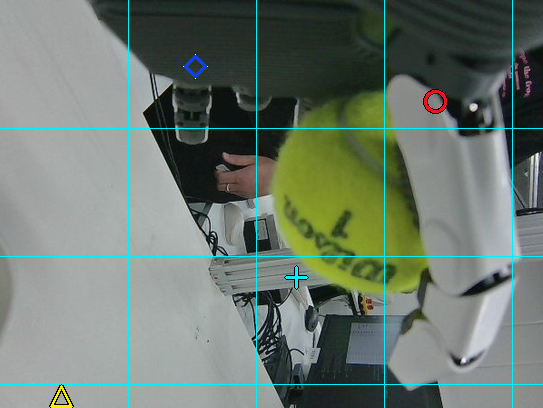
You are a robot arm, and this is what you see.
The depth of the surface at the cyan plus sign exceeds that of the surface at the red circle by 60.2 cm.
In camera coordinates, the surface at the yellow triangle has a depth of 38.2 cm.
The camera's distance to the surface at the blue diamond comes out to 9.1 cm.
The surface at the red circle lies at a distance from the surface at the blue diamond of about 5.0 cm.
